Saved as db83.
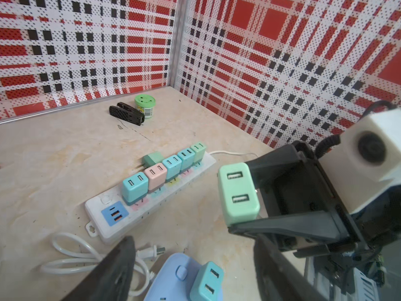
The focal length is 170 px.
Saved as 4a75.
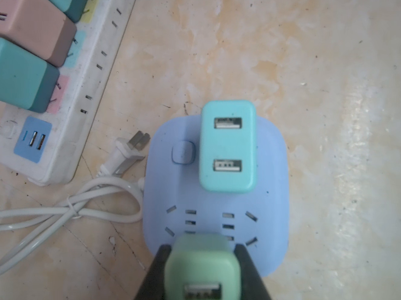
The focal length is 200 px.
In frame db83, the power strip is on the left.
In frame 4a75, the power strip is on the left.
